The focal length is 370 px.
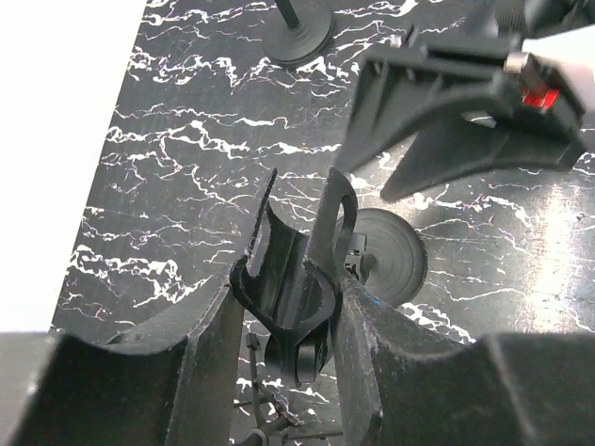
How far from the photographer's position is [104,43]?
608mm

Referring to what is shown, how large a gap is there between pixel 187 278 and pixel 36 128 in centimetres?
31.7

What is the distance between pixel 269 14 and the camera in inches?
22.01

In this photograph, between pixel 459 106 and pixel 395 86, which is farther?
pixel 395 86

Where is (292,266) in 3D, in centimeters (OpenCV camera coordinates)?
(-0.2, 1.6, 13.8)

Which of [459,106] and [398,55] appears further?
[398,55]

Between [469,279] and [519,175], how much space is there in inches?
4.86

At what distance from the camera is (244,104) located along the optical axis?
1.763 feet

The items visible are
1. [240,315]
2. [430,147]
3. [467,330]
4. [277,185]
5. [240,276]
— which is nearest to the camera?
[240,315]

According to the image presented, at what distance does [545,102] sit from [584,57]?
2.3 centimetres

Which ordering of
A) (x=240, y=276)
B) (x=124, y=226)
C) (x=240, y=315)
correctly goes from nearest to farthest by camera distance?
(x=240, y=315) < (x=240, y=276) < (x=124, y=226)

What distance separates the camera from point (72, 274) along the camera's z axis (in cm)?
58.4

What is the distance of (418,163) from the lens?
274 millimetres

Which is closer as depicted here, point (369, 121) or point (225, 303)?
point (225, 303)

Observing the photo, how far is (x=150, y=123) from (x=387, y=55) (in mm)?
486

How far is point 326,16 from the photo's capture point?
504 mm

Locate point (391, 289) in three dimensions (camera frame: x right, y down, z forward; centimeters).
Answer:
(10.2, 7.2, 40.3)

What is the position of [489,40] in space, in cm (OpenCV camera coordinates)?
(9.2, -8.8, 17.8)

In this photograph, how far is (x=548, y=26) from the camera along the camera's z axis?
0.19 metres

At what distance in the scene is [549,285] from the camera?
0.36m

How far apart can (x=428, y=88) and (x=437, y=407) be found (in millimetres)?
197

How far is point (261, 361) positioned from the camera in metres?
0.09

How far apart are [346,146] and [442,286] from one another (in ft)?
0.75
